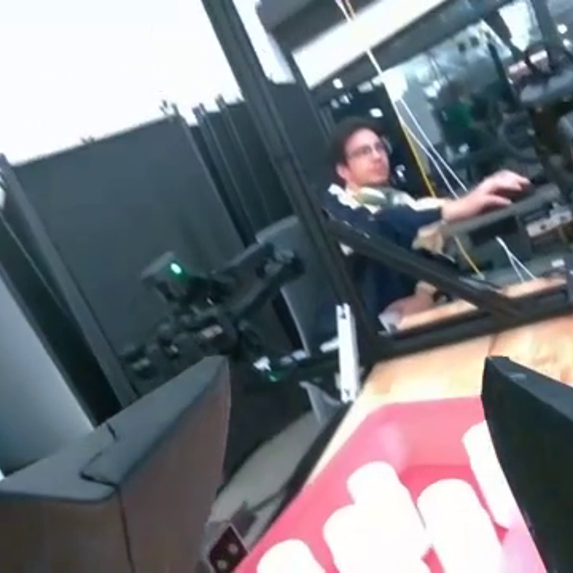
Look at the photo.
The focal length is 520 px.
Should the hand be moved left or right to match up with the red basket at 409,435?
Right.
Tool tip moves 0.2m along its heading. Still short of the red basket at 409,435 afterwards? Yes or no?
Yes.
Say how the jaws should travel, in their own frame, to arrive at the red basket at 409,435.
Right: 0.082m, down: 0.258m, forward: 0.328m.
